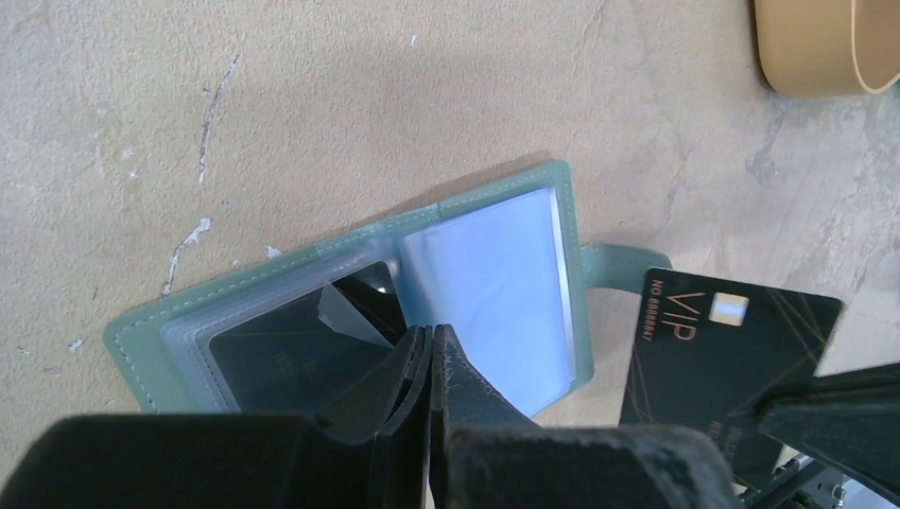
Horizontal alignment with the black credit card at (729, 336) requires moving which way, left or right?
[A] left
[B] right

B

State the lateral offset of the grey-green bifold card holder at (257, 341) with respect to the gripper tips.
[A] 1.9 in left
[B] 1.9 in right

A

